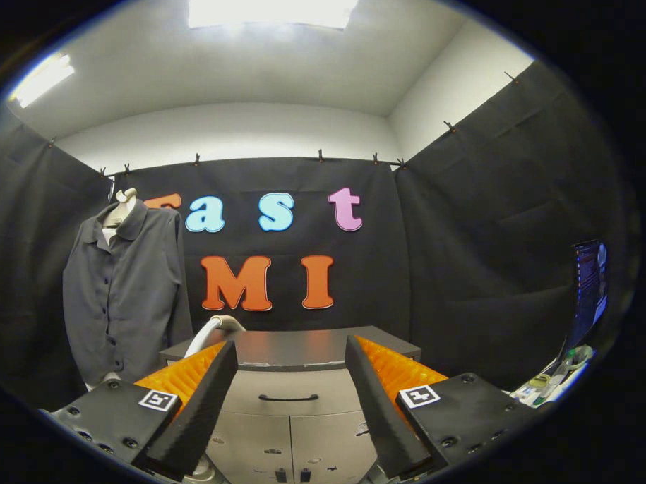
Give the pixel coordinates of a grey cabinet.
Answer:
[293, 398]

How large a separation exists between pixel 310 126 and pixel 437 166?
133.7cm

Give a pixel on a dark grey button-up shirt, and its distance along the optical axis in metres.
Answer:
[127, 295], 0.425 metres

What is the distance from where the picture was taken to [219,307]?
112.3cm

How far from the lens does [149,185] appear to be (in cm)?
122.3

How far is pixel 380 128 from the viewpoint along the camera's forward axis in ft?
7.173

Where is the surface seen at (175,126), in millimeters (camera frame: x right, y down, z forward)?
(-1392, -1335, 1654)

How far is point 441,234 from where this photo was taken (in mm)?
1193

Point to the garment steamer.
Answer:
(200, 340)

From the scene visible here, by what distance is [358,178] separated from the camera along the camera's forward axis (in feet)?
4.859

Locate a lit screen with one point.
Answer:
[587,288]

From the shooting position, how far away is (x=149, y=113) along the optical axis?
5.367ft

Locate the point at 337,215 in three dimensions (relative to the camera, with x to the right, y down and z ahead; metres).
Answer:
(0.091, -0.181, 1.376)

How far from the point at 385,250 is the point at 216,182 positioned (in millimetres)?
1160

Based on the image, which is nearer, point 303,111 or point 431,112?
point 431,112

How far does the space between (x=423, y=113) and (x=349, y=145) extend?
0.849m

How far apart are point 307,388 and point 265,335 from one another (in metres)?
0.293

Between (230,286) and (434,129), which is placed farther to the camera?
(434,129)

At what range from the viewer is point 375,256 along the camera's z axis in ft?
4.452

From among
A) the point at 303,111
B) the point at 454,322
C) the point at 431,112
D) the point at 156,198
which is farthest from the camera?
the point at 303,111

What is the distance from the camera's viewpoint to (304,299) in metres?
1.228
